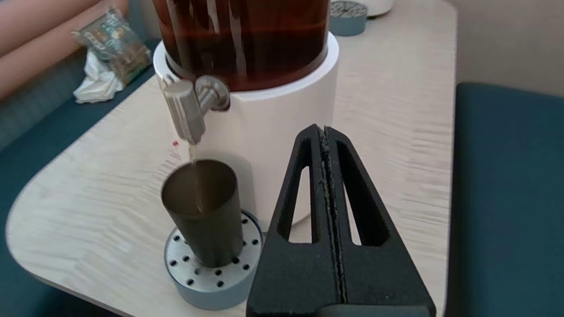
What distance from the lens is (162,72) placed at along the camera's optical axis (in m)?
0.362

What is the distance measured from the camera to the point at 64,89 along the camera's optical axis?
1.282m

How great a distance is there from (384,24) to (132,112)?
2.292ft

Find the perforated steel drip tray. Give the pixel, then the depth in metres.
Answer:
(210, 271), 0.412 metres

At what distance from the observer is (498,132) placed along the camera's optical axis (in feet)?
3.449

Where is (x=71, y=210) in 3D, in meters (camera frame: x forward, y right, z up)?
(0.539, -0.322, -0.080)

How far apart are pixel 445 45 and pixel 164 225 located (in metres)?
0.781

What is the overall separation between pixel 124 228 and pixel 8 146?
906mm

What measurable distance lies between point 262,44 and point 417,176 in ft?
1.233

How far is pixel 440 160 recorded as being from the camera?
593 millimetres

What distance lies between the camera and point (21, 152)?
110.9cm

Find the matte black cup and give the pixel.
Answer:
(204,211)

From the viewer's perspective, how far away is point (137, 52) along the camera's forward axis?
52.71 inches

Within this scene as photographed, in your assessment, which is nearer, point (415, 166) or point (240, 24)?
point (240, 24)

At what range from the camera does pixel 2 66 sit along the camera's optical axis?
1058 millimetres

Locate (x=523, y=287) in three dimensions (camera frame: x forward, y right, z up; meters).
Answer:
(0.714, 0.498, -0.267)

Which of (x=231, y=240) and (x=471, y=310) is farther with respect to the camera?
(x=471, y=310)

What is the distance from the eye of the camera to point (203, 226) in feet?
1.120

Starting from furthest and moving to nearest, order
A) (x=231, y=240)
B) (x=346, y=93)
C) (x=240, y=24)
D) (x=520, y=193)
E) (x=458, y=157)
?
(x=458, y=157)
(x=520, y=193)
(x=346, y=93)
(x=231, y=240)
(x=240, y=24)

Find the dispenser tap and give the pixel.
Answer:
(184,110)
